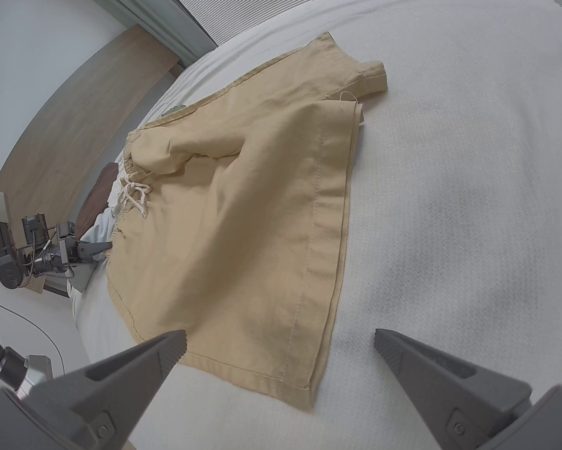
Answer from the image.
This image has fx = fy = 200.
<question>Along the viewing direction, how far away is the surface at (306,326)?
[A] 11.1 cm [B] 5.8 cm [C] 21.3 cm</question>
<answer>[A]</answer>
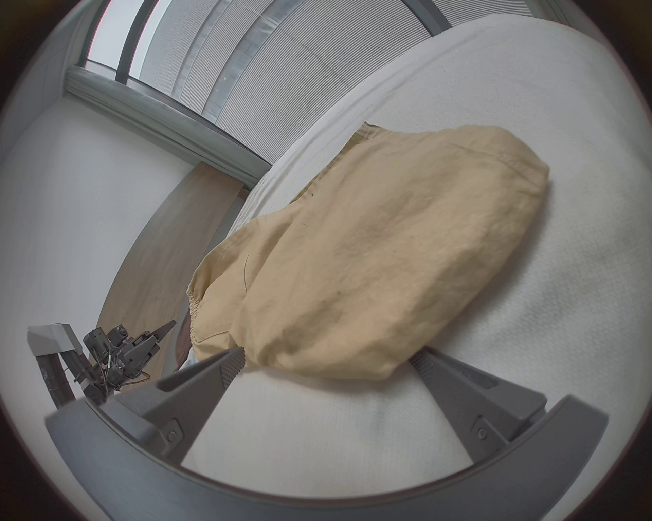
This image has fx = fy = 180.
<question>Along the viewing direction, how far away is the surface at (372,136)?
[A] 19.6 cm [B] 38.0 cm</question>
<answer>[A]</answer>
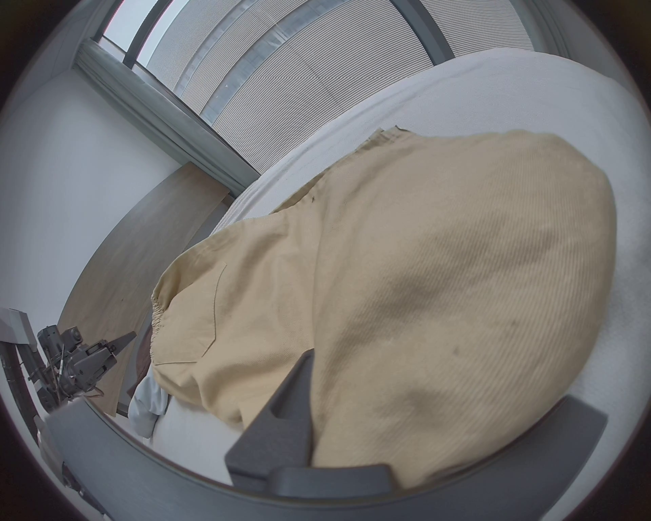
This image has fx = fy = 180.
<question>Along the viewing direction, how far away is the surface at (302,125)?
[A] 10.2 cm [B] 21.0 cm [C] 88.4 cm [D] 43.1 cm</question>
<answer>[C]</answer>
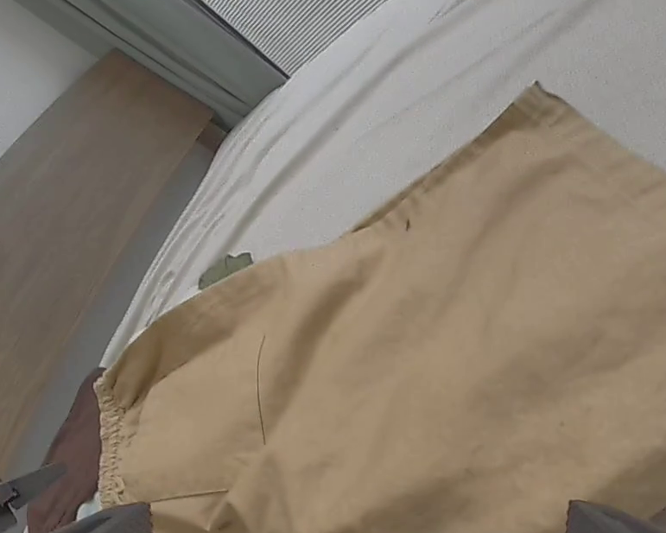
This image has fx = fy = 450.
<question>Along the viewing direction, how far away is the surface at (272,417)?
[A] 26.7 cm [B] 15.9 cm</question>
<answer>[A]</answer>
